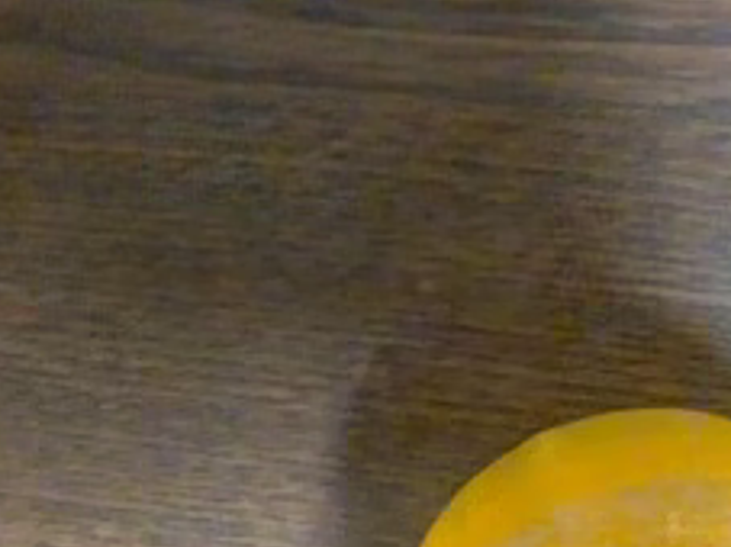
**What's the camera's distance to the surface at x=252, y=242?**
10.7 cm

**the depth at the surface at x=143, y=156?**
10.7 cm

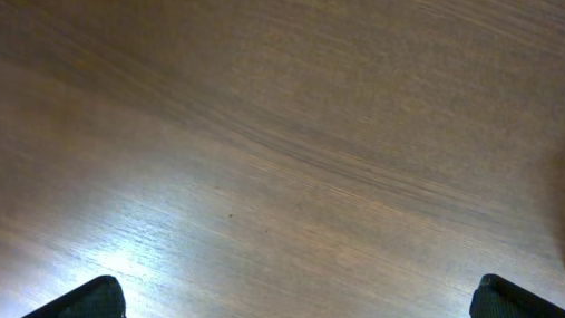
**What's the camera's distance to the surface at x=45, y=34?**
39.6 cm

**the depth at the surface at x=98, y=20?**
38.0 cm

